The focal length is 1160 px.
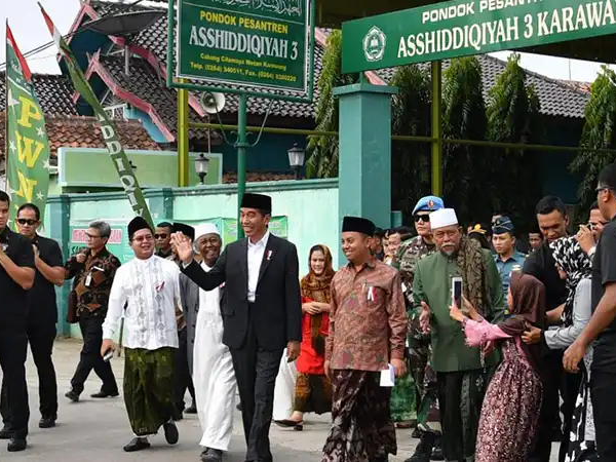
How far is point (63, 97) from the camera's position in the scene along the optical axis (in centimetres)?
3204

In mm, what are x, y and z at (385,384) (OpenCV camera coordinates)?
(482, 954, 7209)

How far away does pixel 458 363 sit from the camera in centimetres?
761

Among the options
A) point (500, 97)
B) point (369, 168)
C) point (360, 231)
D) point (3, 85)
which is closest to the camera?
point (360, 231)

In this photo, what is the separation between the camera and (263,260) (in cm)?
807

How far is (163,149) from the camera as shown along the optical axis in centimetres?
2548

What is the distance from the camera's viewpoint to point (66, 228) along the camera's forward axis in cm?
1867

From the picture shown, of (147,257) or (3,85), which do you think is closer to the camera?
(147,257)

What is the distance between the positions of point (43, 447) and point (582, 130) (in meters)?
18.6

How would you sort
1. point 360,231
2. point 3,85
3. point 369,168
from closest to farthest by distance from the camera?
point 360,231
point 369,168
point 3,85

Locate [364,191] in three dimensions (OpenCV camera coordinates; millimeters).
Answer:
(546, -379, 11105)

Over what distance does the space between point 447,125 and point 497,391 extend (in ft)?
49.1

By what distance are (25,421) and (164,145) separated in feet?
56.1

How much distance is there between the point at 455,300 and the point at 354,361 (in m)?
0.75

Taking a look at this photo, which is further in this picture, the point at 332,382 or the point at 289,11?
the point at 289,11

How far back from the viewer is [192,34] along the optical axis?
11052 mm

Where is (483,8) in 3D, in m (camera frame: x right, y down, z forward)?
(1.62, -2.05, 10.72)

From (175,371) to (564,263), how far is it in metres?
3.45

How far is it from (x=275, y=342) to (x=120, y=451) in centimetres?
170

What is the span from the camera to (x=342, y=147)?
11375mm

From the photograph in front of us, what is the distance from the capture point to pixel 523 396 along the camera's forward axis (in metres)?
7.09

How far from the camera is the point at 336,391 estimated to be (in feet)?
24.7

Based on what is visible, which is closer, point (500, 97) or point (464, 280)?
point (464, 280)
